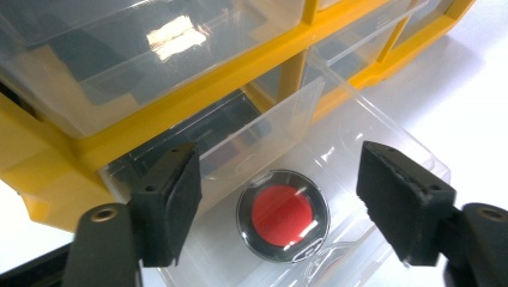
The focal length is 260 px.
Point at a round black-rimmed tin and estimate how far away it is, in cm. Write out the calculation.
Pixel: (283, 215)
Endpoints: (283, 170), (283, 261)
Apparent span = 261 − 170 = 91 px
Real span ≈ 5.9 cm
Distance = focal length × real span ÷ apparent span = 260 × 5.9 ÷ 91 = 16.9 cm
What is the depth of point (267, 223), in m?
0.172
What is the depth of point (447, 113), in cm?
25.5
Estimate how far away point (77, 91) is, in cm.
8.4
